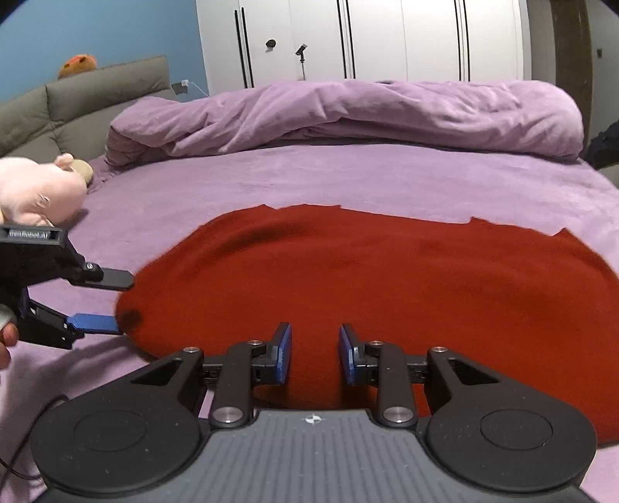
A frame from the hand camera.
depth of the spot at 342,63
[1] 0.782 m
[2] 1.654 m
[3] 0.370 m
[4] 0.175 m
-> 2
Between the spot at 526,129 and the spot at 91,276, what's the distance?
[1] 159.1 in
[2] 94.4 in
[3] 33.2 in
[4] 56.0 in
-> 3
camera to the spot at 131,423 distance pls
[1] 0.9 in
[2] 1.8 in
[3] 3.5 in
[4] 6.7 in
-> 2
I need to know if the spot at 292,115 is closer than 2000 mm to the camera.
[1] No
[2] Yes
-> 2
